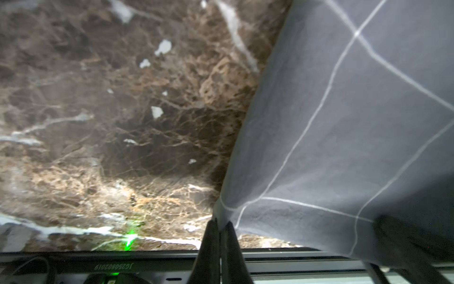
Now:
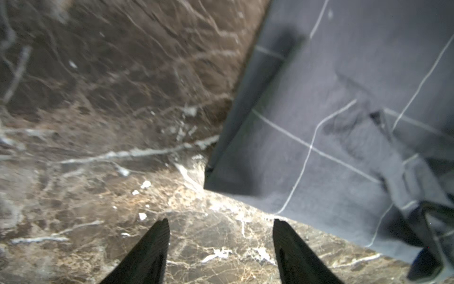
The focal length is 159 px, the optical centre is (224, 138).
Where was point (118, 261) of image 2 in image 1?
[121, 182]
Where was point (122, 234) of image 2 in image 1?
[125, 141]
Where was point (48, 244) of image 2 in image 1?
[11, 149]
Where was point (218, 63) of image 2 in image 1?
out of view
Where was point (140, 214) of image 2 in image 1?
[153, 109]
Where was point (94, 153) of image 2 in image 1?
out of view
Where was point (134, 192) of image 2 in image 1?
[142, 63]
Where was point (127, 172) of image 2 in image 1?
[128, 14]
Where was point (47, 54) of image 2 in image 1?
out of view
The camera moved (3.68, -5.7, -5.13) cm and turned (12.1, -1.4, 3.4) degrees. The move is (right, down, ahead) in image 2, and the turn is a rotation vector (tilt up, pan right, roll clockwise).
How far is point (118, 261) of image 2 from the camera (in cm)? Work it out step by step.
Match in image 1: (121, 182)
Lens distortion: small, but non-square pixels can throw off triangulation
Estimated depth ≈ 15.5 cm
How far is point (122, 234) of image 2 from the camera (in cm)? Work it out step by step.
Match in image 1: (125, 141)
Lens distortion: small, but non-square pixels can throw off triangulation
Estimated depth ≈ 14.5 cm
